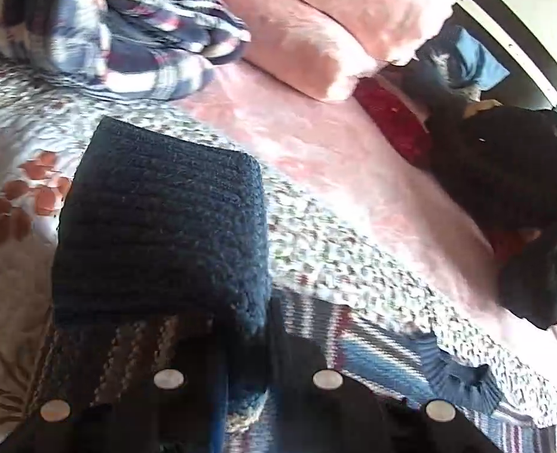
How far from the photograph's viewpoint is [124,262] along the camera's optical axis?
9.9 cm

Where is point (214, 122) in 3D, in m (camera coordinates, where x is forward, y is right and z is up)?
(0.444, -0.079, 0.131)

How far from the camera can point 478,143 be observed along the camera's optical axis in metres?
0.806

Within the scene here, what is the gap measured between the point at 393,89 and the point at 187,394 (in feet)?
3.736

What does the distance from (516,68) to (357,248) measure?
1.500 meters

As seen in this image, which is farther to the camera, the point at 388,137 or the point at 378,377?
the point at 388,137

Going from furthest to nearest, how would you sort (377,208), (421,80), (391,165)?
(421,80) > (391,165) > (377,208)

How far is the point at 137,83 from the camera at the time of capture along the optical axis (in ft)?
1.109

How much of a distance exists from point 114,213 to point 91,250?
0.013 meters

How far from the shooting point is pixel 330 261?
0.391 m

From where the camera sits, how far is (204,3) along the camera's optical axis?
1.203 feet

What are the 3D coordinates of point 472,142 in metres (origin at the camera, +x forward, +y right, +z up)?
(0.806, 0.484, 0.204)

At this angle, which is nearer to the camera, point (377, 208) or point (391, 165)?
point (377, 208)

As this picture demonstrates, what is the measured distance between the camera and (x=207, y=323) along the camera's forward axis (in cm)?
9.8

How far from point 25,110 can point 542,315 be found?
80.5 cm

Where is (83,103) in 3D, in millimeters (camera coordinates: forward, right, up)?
(328, -200, 128)

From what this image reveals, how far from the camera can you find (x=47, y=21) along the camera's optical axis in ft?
0.670

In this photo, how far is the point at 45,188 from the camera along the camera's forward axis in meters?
0.247

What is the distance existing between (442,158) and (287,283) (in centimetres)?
61.6

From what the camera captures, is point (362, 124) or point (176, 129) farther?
point (362, 124)

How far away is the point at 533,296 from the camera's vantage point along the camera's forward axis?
53.0 centimetres

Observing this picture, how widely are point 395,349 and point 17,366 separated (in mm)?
335

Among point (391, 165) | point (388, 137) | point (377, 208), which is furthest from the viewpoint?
point (388, 137)
